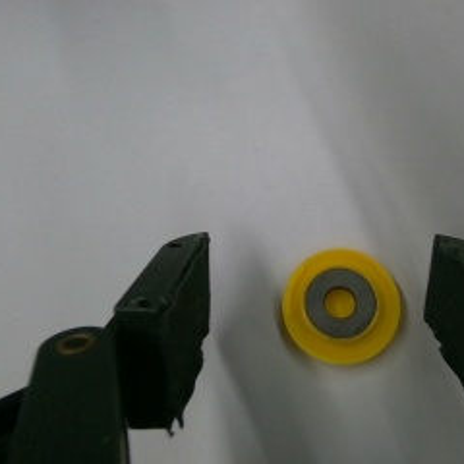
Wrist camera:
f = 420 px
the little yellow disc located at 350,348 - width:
3.0 cm
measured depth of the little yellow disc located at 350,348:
10.4 cm
